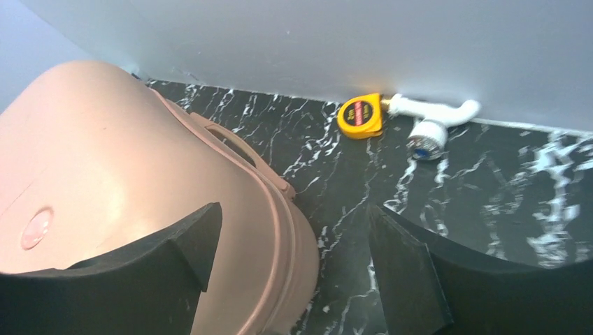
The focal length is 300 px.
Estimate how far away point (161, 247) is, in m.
0.088
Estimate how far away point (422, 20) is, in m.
0.270
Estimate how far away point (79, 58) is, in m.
0.738
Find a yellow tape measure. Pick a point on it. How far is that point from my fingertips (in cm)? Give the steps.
Where the fingertips would meet: pixel (293, 209), depth ~ 14.9 cm
Yellow tape measure: pixel (361, 111), depth ~ 39.1 cm
Ahead = object depth - fingertip depth = 39.1 - 14.9 = 24.2 cm
Right of the fingertips ~ 8.5 cm
Down from the fingertips ~ -9.6 cm
Straight-line distance = sqrt(ahead**2 + right**2 + down**2) = sqrt(24.2**2 + 8.5**2 + (-9.6)**2) = 27.4 cm
